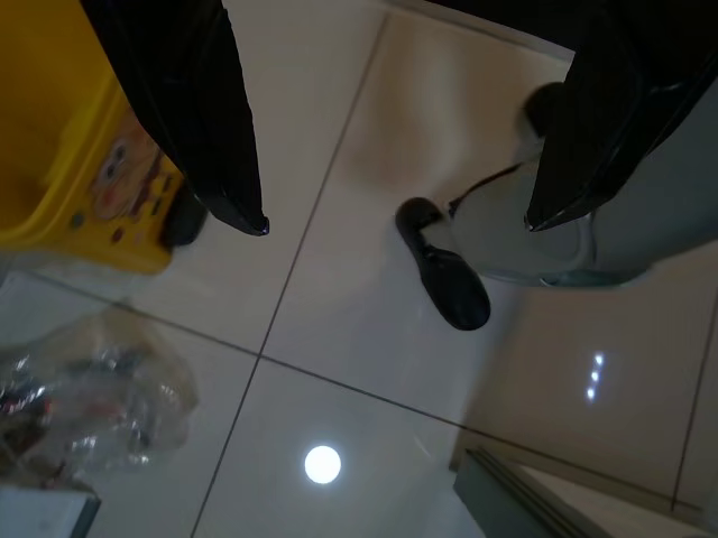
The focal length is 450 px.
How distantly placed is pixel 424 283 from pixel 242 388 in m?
0.285

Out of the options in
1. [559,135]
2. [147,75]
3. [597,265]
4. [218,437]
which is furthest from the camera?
[218,437]

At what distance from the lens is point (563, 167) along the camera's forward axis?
0.095 metres

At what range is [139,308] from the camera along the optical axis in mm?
603

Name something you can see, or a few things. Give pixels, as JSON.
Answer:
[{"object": "clear plastic bag", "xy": [94, 399]}, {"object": "yellow box", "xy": [63, 168]}]

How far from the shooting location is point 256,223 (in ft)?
0.344

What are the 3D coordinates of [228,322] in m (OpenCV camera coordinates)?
(-0.181, 0.062, 0.614)

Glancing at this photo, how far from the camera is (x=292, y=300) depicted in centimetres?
62.1

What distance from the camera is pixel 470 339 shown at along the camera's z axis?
621 millimetres

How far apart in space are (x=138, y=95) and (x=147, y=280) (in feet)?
1.983

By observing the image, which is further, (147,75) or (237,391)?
(237,391)

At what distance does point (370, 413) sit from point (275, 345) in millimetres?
159

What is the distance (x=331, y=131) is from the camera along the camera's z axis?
640mm

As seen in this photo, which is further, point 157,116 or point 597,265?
point 597,265

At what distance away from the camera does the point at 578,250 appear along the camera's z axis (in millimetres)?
212

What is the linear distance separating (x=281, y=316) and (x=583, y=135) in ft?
1.839

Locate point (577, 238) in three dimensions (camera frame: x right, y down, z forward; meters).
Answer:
(0.102, -0.018, 0.209)

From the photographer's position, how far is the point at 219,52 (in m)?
0.075
